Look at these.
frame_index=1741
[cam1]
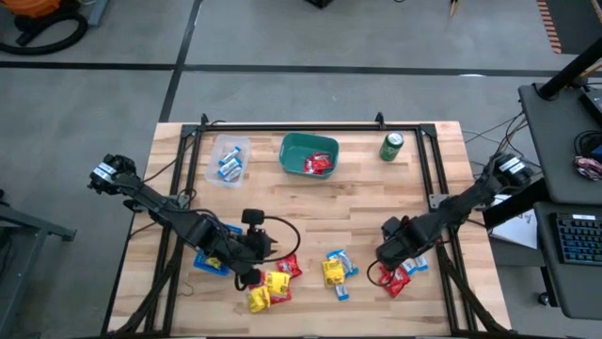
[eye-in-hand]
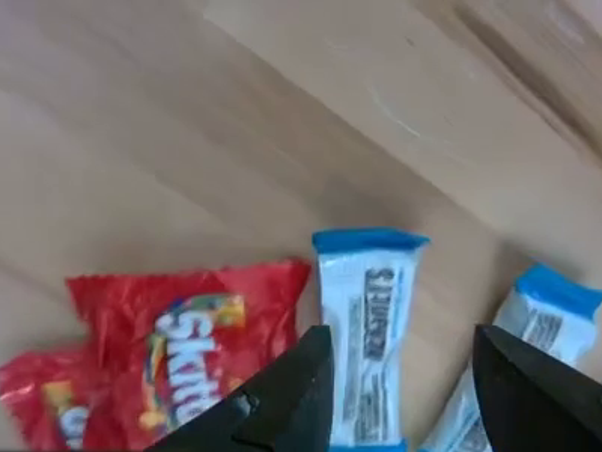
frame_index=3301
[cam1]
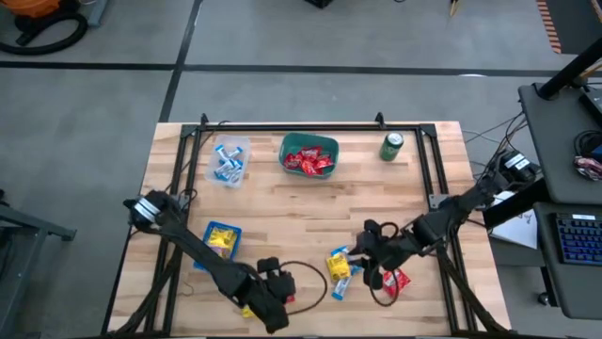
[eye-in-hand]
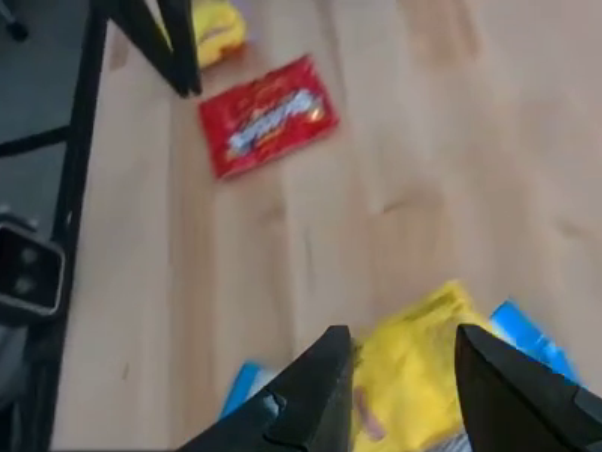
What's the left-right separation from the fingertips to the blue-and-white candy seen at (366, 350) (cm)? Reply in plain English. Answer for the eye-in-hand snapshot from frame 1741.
1.2cm left, more or less.
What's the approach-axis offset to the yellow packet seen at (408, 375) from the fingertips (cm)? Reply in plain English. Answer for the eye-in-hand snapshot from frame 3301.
Estimated 7.3cm.
